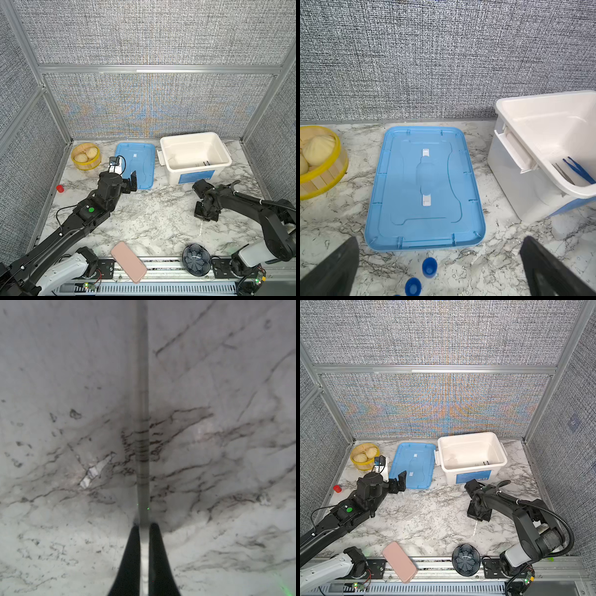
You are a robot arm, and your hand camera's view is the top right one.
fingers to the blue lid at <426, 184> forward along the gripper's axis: 27 cm
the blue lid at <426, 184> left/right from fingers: left by 3 cm
